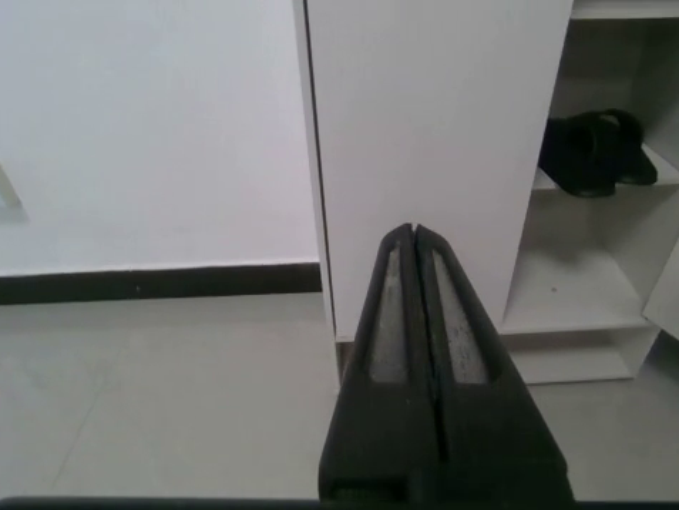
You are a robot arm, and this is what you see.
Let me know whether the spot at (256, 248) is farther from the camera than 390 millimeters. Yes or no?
yes
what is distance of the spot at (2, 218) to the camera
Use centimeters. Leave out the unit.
92.6
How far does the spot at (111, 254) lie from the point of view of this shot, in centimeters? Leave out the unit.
97.2
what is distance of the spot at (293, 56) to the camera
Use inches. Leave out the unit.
29.5
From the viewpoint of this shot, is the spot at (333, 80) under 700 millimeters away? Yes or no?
yes
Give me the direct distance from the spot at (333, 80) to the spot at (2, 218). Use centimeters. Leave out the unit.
77.9
